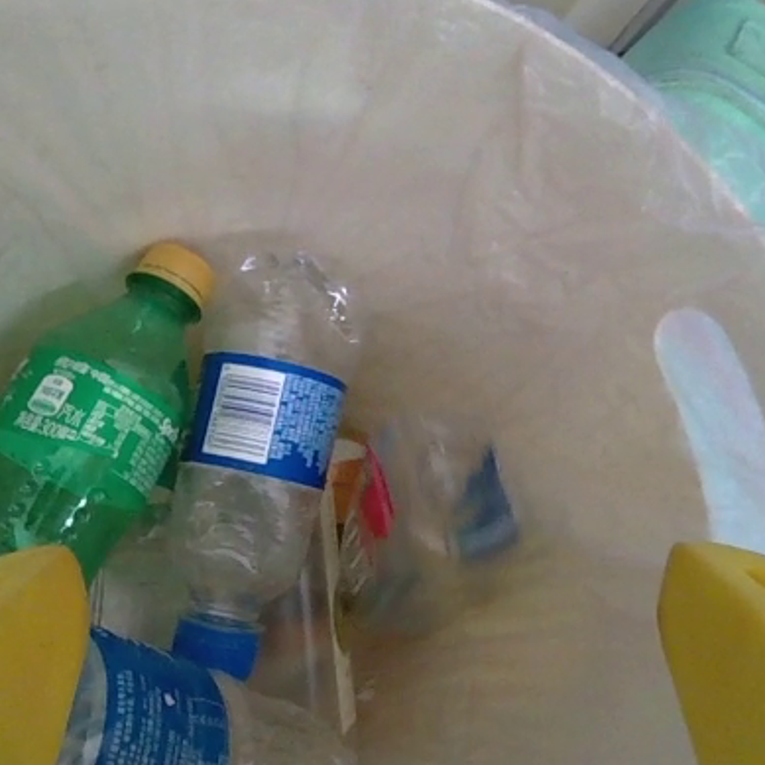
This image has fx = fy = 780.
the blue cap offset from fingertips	left 5.2cm / down 14.9cm / forward 11.7cm
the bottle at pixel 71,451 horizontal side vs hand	left
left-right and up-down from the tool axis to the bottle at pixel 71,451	left 9.3cm / down 7.7cm
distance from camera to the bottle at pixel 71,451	24.4cm
